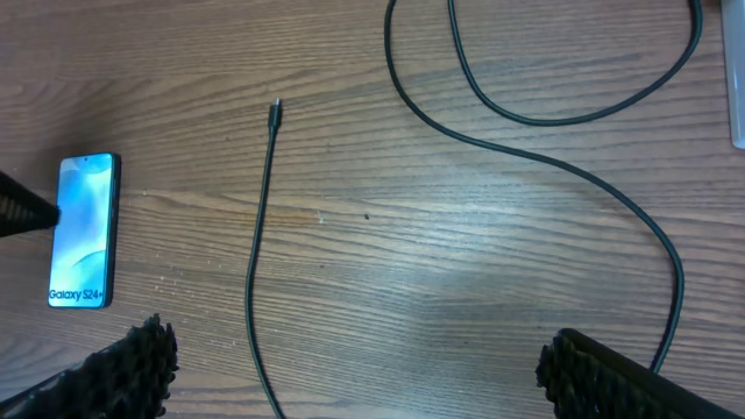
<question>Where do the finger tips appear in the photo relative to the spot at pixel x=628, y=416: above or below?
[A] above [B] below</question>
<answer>[A] above</answer>
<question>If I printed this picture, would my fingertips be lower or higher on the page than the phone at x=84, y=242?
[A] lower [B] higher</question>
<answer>[A] lower</answer>
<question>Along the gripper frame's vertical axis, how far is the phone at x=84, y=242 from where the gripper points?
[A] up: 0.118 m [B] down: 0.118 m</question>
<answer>[B] down: 0.118 m</answer>
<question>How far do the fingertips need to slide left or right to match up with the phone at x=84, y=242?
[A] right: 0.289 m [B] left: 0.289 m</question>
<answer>[B] left: 0.289 m</answer>
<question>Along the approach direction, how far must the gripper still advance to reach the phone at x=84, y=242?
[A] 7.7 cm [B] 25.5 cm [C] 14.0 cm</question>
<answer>[B] 25.5 cm</answer>
